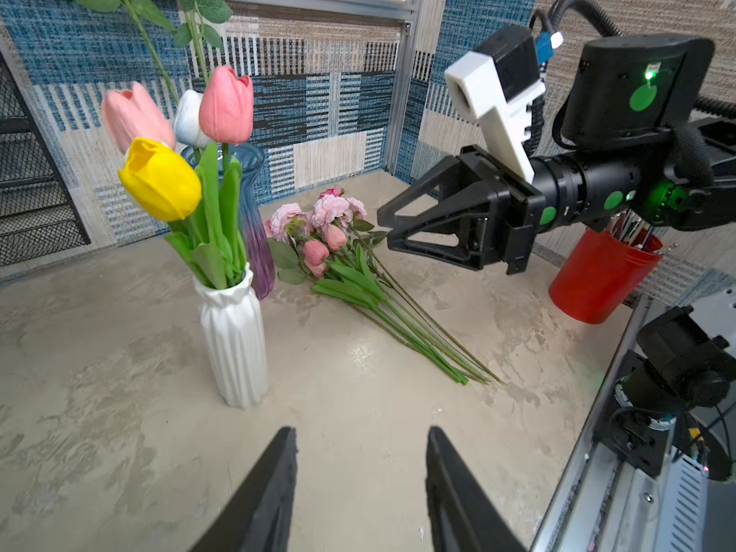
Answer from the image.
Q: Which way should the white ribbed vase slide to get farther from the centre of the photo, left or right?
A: left
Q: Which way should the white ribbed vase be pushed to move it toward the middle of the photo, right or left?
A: right
